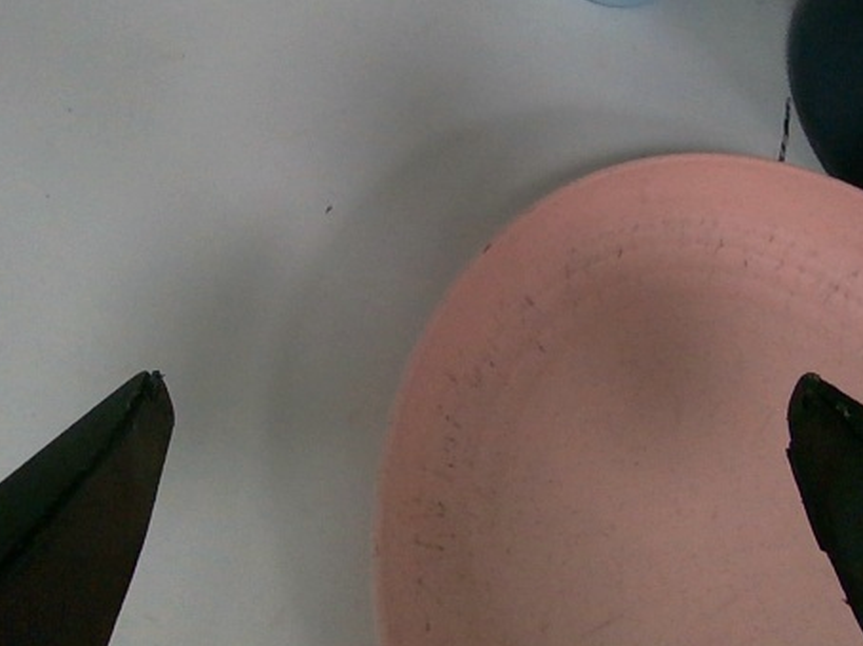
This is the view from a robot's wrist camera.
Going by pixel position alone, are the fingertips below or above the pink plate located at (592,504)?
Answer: Above
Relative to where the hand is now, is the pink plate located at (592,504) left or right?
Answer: Right
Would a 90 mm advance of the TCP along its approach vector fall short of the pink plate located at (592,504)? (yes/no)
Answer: No
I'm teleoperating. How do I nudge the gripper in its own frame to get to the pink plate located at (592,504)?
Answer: Right: 47 mm, down: 109 mm, forward: 69 mm
